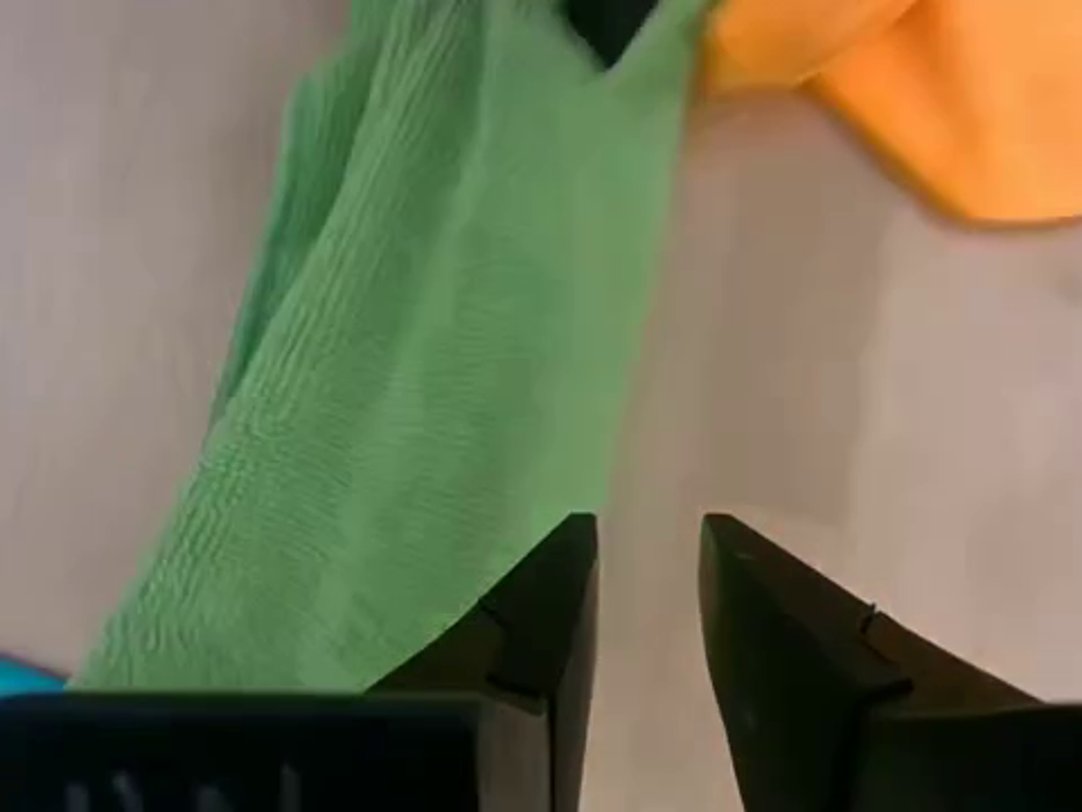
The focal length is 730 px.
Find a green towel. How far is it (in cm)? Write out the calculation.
Pixel: (411, 443)
Opposite edges: (247, 290), (615, 427)
Apparent span = √((615 − 247)² + (427 − 290)²) = 393 px
Actual span ≈ 9.0 cm
Depth = focal length × actual span / apparent span = 730 × 9.0 / 393 = 16.7 cm
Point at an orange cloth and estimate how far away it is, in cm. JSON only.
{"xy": [1060, 109], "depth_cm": 20.4}
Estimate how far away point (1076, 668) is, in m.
0.21
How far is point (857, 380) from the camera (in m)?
0.20
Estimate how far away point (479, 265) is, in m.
0.17
